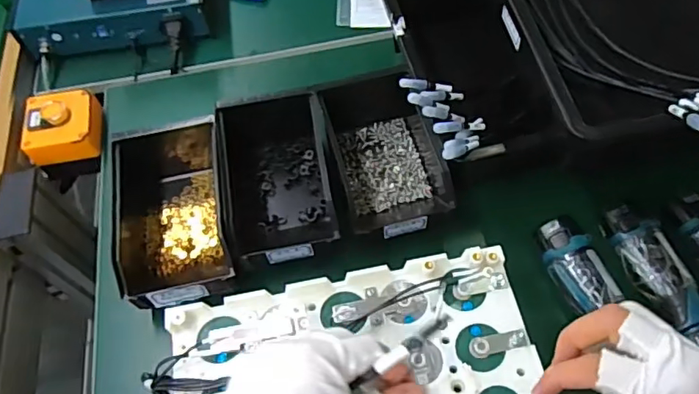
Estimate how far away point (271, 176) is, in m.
0.524
